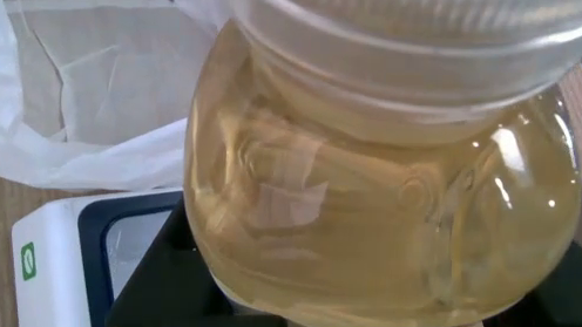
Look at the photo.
Work out how far the surface at x=40, y=227 is from the camera's viewpoint. I need it in mm. Digits only.
193
Who is nearer to the camera, the surface at x=129, y=259 or the surface at x=113, y=49?
surface at x=129, y=259
The surface at x=129, y=259 to the surface at x=113, y=49, how far in mm? Digits only.
183
Figure out the depth difference between the surface at x=62, y=70 and the closer surface at x=7, y=76
I need it in mm. Digits only.
123
At what distance from the camera does the surface at x=32, y=224 appear in mm? Digits only.
200
The surface at x=34, y=73 — depth in mm? Digits only.
258
Give me the direct distance from the surface at x=7, y=76 to the surface at x=32, y=224. I need it in mm. Digits only.
86
How far does the surface at x=34, y=73 sit from the surface at x=62, y=70 in mm? Digits only.
17
